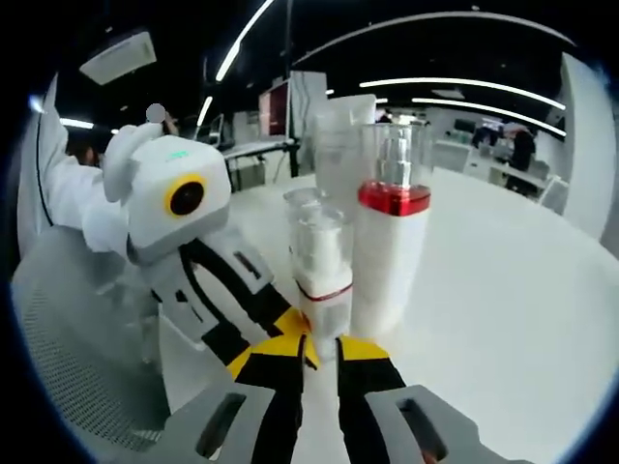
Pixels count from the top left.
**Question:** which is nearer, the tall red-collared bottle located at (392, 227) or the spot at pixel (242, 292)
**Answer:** The tall red-collared bottle located at (392, 227)

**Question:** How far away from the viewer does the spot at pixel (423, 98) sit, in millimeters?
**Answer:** ~3613 millimeters

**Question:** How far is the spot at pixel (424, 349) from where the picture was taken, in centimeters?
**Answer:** ~14.8 centimeters

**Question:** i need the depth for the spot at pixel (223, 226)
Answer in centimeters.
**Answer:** ~14.4 centimeters

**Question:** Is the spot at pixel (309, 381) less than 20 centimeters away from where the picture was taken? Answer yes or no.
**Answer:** Yes

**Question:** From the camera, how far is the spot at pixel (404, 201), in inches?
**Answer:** ~3.9 inches

